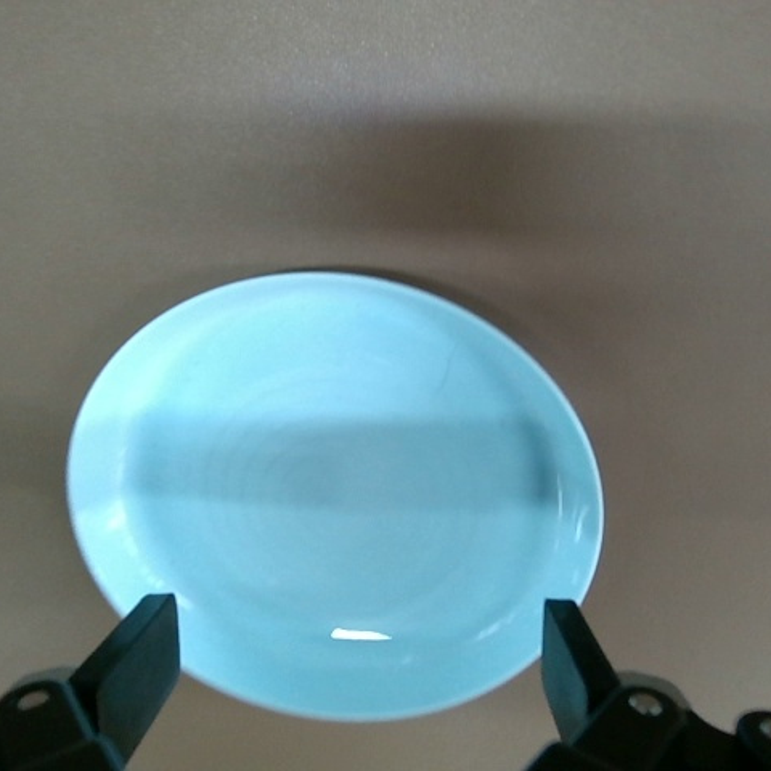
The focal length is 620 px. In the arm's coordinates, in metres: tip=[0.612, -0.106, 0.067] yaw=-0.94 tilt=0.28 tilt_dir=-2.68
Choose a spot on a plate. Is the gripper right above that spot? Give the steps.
Plate: pixel (331, 490)
Going straight down, the gripper lands at: (384, 478)
Offset right in the image ≈ -0.019 m
Offset up in the image ≈ -0.006 m
Image right, in the arm's axes = (cos(yaw), sin(yaw)) = (cos(-0.94), sin(-0.94)) = (0.590, -0.808)
Image up, in the arm's axes = (-sin(yaw), cos(yaw)) = (0.808, 0.590)
Move = offset right × image right + offset up × image up = -0.019 × (0.590, -0.808) + (-0.006) × (0.808, 0.590) = (-0.016, 0.012) m
Goal = tip + move = (0.612, -0.106) + (-0.016, 0.012) = (0.596, -0.094) m
Length of the move = √((-0.016)² + 0.012²) = 0.02000 m
Lined up (within 0.02 m)? 0.02000 ≥ 0.02, so no
